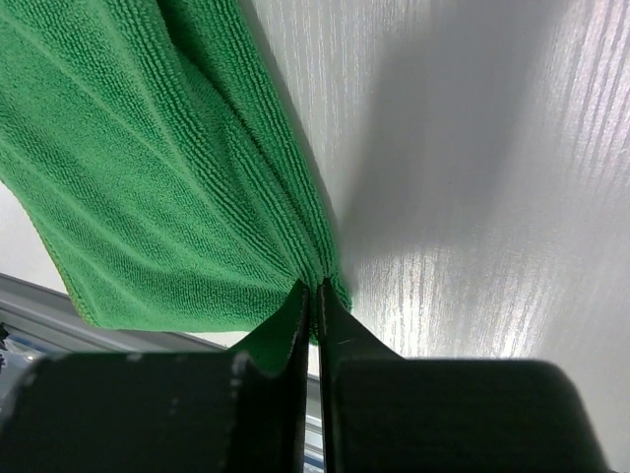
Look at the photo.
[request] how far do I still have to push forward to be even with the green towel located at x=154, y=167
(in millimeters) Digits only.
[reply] 23
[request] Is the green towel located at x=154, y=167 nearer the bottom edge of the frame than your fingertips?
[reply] no
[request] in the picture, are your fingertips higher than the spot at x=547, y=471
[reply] yes
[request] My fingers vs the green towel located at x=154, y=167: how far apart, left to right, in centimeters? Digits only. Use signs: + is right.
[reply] -5.7
